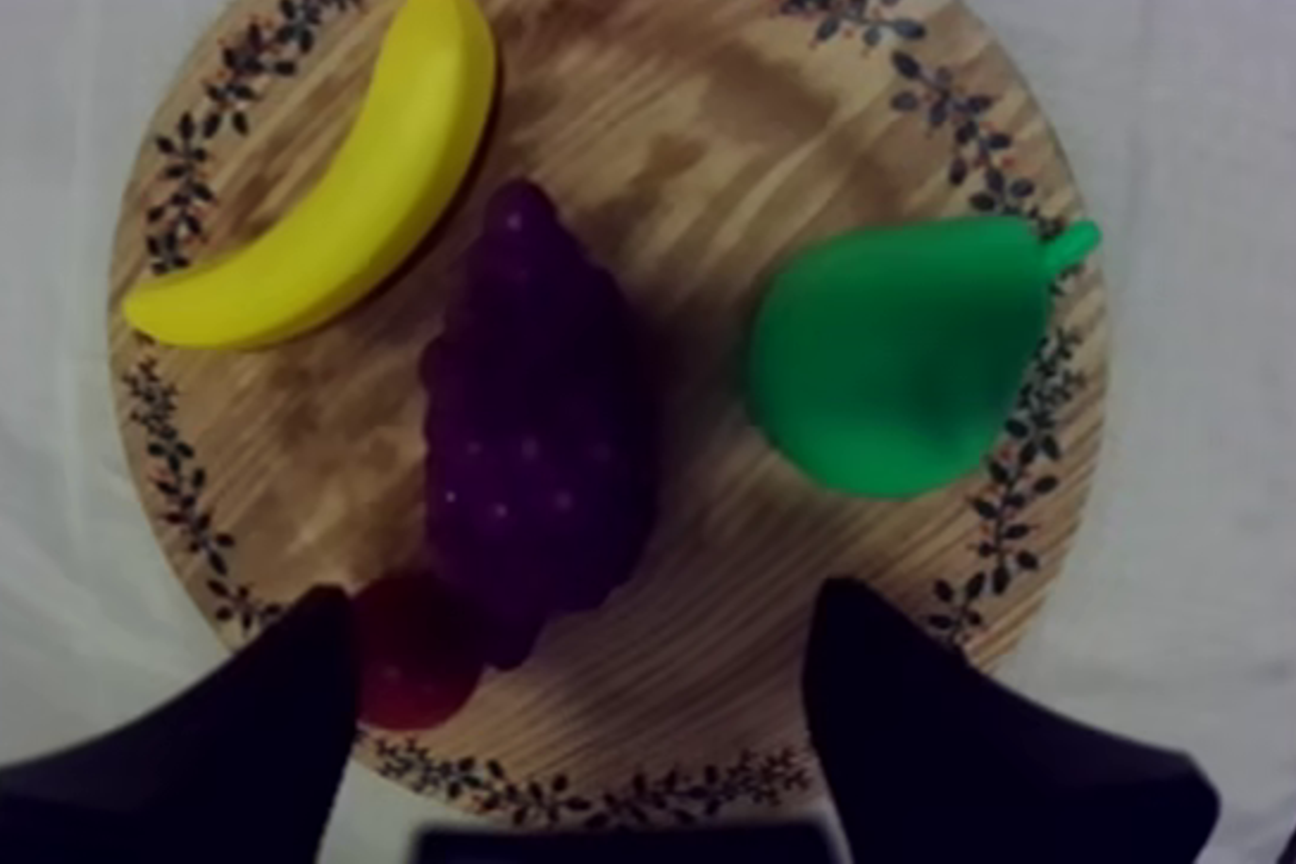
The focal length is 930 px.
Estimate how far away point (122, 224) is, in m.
0.292
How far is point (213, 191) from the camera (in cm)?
28.3
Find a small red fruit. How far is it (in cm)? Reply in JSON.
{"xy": [413, 620], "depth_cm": 27.6}
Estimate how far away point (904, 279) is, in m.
0.198
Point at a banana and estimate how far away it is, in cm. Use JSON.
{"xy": [256, 296], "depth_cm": 25.6}
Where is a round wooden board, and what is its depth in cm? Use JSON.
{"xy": [751, 110], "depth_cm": 24.8}
